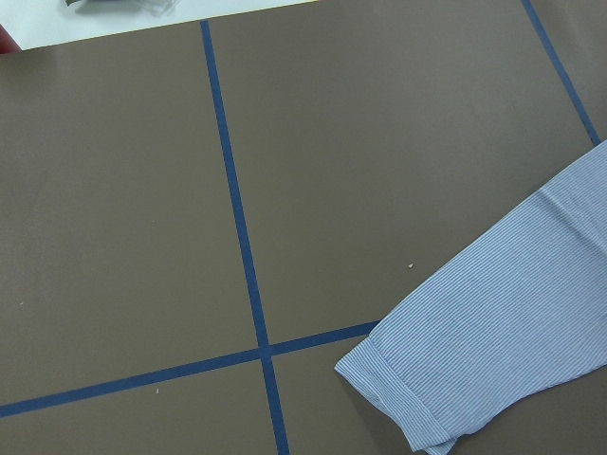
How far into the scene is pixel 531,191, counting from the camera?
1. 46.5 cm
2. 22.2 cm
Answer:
1
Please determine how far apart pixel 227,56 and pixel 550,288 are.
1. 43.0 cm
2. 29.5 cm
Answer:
1
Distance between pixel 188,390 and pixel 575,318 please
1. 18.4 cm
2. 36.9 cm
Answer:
2
